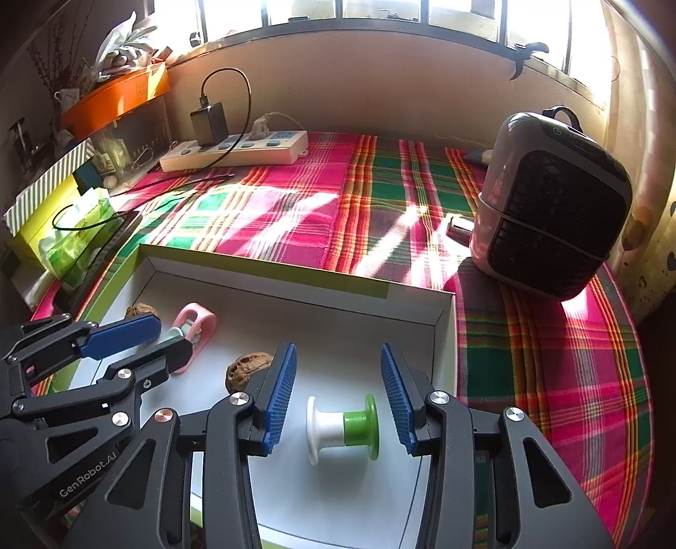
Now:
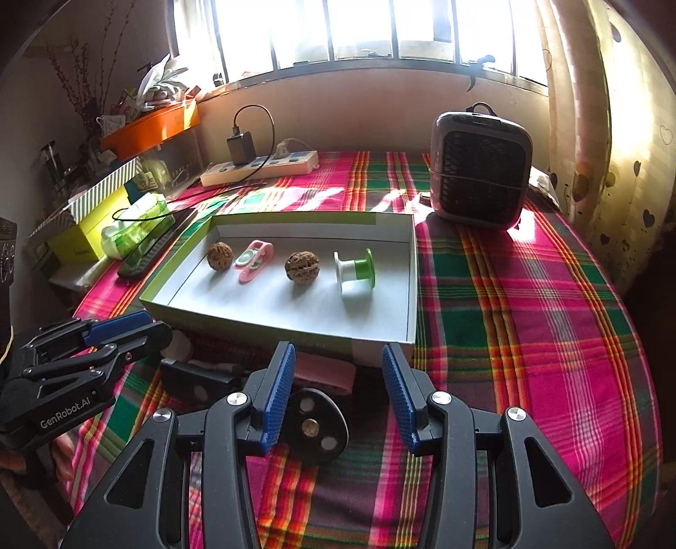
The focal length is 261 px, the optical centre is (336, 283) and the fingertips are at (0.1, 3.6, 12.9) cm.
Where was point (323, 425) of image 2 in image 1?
out of view
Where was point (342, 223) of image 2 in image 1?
[333, 288]
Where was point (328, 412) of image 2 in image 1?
out of view
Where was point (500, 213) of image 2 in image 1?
[565, 286]
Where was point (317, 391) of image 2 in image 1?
out of view
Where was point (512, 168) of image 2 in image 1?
[601, 225]
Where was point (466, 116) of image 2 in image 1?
[560, 129]
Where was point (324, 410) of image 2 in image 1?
out of view
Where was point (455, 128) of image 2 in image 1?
[541, 145]
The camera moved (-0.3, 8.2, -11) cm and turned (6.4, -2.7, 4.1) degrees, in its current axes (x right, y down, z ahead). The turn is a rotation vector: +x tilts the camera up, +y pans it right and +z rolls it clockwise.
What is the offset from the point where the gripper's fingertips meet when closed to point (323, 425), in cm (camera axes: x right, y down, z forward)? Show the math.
Same point in image 1: out of view, so can't triangulate
Depth ≈ 13.0 cm
Right of the camera ≈ -0.7 cm
Down from the camera ≈ 7.9 cm
Offset = (right, down, depth) - fingertips = (-0.7, 7.9, 13.0) - (0.1, 3.6, 12.9) = (-0.8, 4.3, 0.1) cm
Would the fingertips close on that exact spot? no
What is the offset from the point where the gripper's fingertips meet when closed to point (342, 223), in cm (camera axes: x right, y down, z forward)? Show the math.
Same point in image 1: (333, 288)
Lens distortion: small
Corrected for the turn = (333, 288) rotated by (-6.4, 2.7, -4.1) degrees = (347, 317)
Disparity in y = 317 - 223 = 94 px
Pixels from centre = 317 - 283 = 34 px
Depth = (focal length * move down - pixels from centre * move ahead) / disparity = (261 * 8.2 - 34 * (-11)) / 94 = (2140.2 - (-374)) / 94 = 2514.2 / 94 = 26.7 cm
Right of the camera ≈ 0.7 cm
Down from the camera ≈ -6.3 cm
Offset = (right, down, depth) - fingertips = (0.7, -6.3, 26.7) - (0.1, 3.6, 12.9) = (0.6, -9.9, 13.8) cm
Would the fingertips close on that exact spot? no
